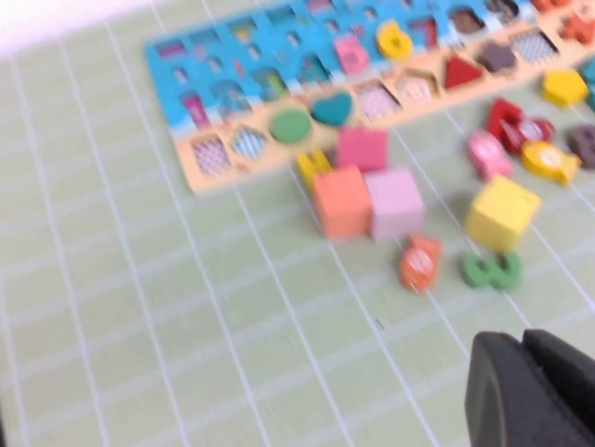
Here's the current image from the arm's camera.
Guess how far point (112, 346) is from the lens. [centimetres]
~39.9 cm
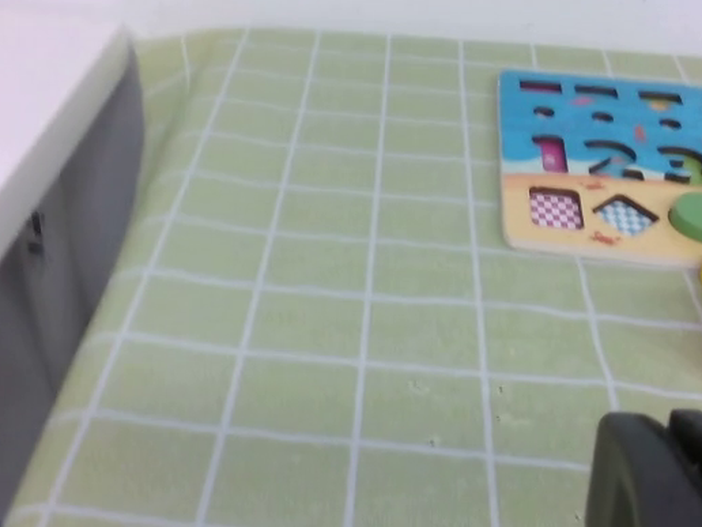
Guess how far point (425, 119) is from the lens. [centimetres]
~48.3 cm
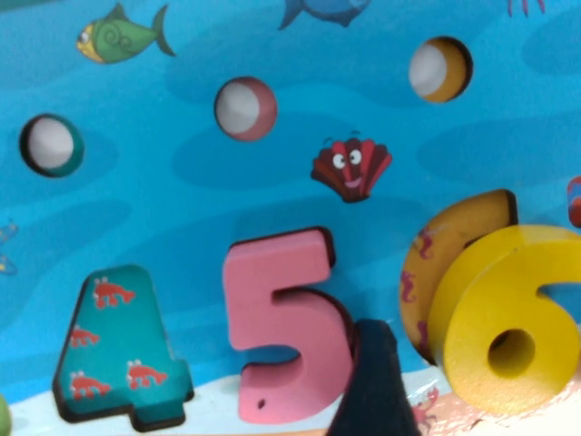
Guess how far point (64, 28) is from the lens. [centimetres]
~10.2 cm
